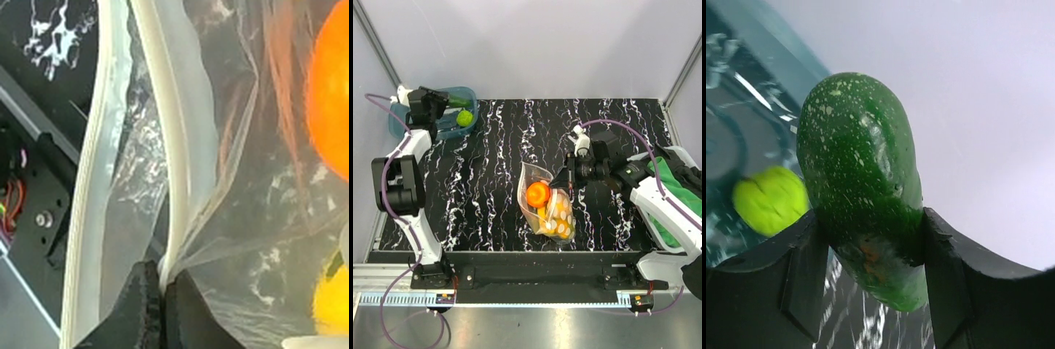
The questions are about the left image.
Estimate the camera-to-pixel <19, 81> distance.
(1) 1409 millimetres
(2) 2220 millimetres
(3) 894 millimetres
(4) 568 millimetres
4
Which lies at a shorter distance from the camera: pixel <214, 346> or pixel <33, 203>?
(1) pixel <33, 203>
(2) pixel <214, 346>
2
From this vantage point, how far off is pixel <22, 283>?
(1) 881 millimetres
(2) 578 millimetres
2
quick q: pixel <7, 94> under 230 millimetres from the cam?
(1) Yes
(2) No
2
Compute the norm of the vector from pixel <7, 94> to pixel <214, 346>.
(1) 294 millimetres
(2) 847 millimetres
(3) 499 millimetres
3
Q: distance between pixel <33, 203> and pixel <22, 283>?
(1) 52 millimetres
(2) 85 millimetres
2
